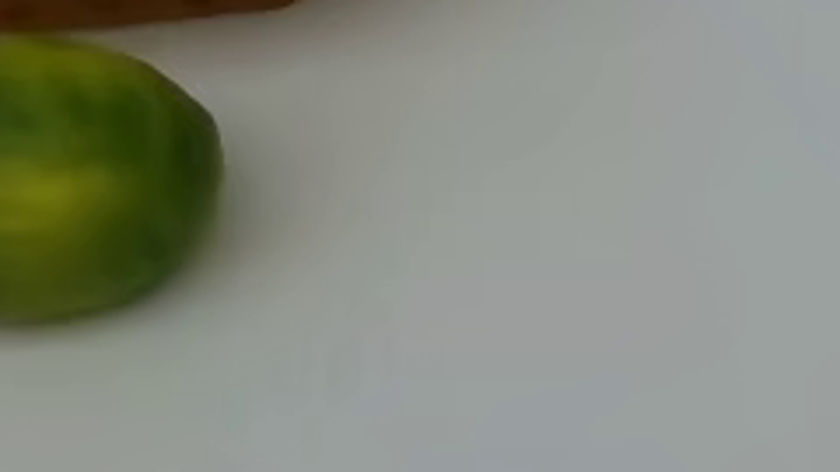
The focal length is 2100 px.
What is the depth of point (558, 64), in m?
0.540
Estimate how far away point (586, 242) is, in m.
0.498
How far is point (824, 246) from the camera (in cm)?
49.1
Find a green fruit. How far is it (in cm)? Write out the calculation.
Position in the image: (29, 183)
Opposite edges: (29, 36), (29, 323)
Apparent span = 323 - 36 = 287 px
Actual span ≈ 6.4 cm
Depth = focal length * actual span / apparent span = 2100 * 6.4 / 287 = 46.8 cm
